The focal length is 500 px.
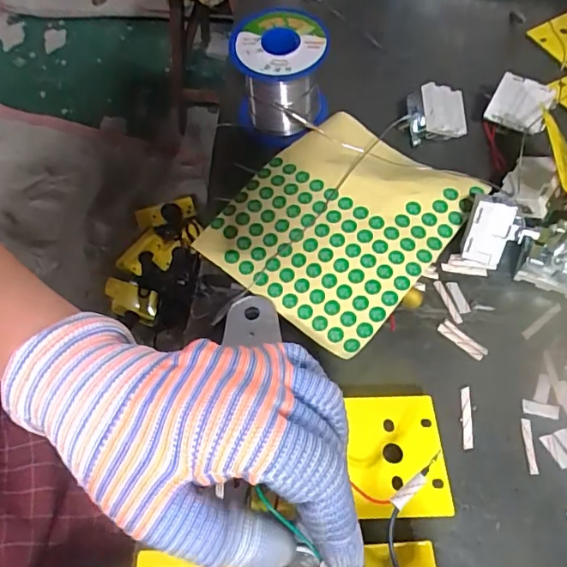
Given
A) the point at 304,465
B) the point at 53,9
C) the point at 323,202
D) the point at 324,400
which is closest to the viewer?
the point at 304,465

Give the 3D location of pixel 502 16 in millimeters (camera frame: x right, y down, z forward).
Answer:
(186, -226, 433)

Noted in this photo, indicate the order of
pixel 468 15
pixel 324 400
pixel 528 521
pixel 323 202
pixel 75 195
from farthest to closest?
pixel 75 195 → pixel 468 15 → pixel 323 202 → pixel 528 521 → pixel 324 400

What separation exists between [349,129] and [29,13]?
6.439ft

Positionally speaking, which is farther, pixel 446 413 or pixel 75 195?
pixel 75 195

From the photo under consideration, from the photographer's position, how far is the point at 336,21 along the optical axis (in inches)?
17.32

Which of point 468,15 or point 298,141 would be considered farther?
point 468,15

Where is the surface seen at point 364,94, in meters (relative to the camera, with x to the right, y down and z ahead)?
(0.065, -0.152, 0.411)

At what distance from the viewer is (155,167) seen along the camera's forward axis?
1.412m

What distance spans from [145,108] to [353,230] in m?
1.467

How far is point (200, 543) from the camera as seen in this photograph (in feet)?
0.580

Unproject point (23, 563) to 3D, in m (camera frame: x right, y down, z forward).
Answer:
(-0.148, 0.160, 0.283)

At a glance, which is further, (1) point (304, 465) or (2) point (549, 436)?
(2) point (549, 436)

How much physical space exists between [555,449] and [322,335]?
13.8 centimetres

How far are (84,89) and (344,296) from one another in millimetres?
1607

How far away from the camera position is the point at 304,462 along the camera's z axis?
0.569 ft

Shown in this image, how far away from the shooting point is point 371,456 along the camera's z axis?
9.86 inches

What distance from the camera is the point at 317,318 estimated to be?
30.3 cm

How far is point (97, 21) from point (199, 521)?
6.782ft

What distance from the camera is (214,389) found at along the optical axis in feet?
0.602

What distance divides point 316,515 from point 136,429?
71 mm

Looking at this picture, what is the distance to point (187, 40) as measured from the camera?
4.461 feet

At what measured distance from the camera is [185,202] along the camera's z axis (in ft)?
3.780
